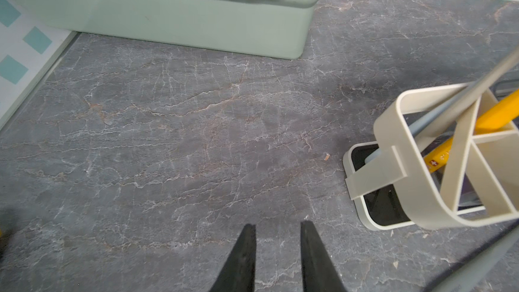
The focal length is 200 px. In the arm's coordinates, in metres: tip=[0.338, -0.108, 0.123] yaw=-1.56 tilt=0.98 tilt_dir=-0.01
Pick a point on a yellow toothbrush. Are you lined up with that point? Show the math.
Yellow toothbrush: at (498, 118)
Where the gripper would land if lowered straight down: (274, 238)
Offset right in the picture ~ 0.149 m
Offset up in the picture ~ 0.063 m
Picture right, in the arm's axes = (cos(yaw), sin(yaw)) = (cos(-1.56), sin(-1.56)) = (0.011, -1.000)
Picture up, in the arm's axes = (-sin(yaw), cos(yaw)) = (1.000, 0.011)
Move = offset right * picture right + offset up * picture up = 0.149 * (0.011, -1.000) + 0.063 * (1.000, 0.011) = (0.065, -0.148) m
Goal = tip + move = (0.338, -0.108) + (0.065, -0.148) = (0.403, -0.256) m
Length of the move = sqrt(0.065**2 + (-0.148)**2) = 0.162 m
Lined up (within 0.02 m)? 0.162 >= 0.02, so no
